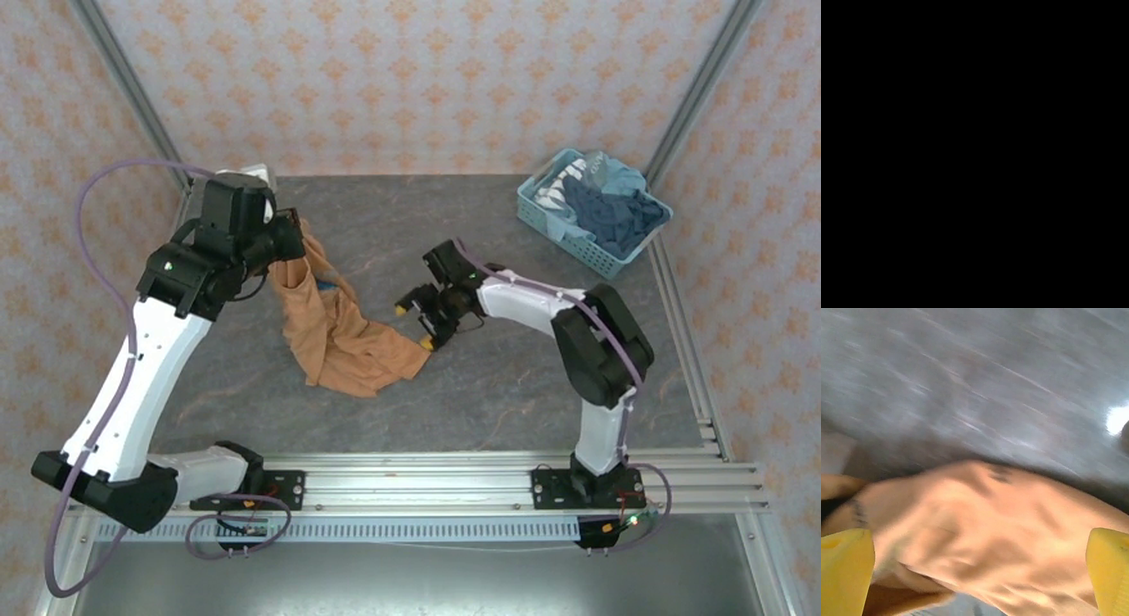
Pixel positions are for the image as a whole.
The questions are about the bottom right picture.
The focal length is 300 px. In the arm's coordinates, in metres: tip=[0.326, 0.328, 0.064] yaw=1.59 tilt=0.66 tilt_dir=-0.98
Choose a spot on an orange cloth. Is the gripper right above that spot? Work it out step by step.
Orange cloth: at (991, 524)
Where the gripper would land: (1037, 456)
Error right in the image ≈ -0.011 m
Error up in the image ≈ -0.046 m
Image right, in the arm's axes = (cos(yaw), sin(yaw)) = (cos(1.59), sin(1.59)) = (-0.019, 1.000)
Image up, in the arm's axes = (-sin(yaw), cos(yaw)) = (-1.000, -0.019)
Move = error right × image right + error up × image up = -0.011 × (-0.019, 1.000) + (-0.046) × (-1.000, -0.019) = (0.046, -0.010) m
New position = tip + move = (0.326, 0.328) + (0.046, -0.010) = (0.372, 0.318) m
Length of the move = √(0.046² + (-0.010)²) = 0.047 m
Lined up (within 0.02 m)? 0.047 ≥ 0.02, so no
